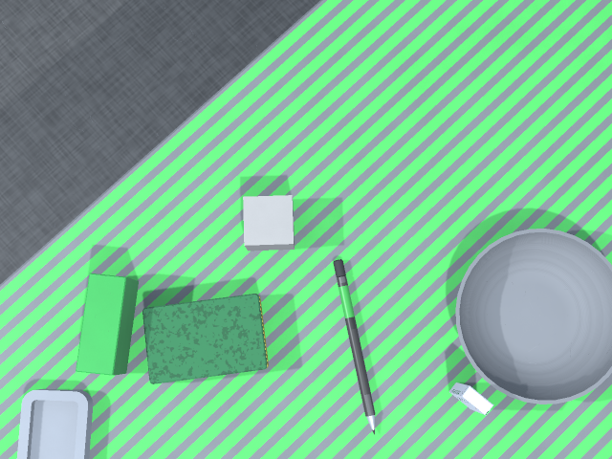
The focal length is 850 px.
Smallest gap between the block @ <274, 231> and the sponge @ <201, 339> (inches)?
1.4 inches
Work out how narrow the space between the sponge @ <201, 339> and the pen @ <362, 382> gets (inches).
2.5 inches
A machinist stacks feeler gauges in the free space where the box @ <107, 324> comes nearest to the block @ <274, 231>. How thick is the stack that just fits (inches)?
3.6 inches
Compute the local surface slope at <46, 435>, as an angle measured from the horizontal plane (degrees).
0 deg
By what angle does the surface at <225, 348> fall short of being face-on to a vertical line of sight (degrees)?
0 deg
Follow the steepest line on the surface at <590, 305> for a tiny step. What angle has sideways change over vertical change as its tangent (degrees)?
53 deg
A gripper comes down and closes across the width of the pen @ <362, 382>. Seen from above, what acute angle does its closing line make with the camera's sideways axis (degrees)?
10 deg
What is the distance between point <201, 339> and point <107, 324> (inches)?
2.8 inches
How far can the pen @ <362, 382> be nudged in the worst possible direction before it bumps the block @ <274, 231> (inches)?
1.3 inches
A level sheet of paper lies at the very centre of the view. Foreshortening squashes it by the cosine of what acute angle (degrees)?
8 deg
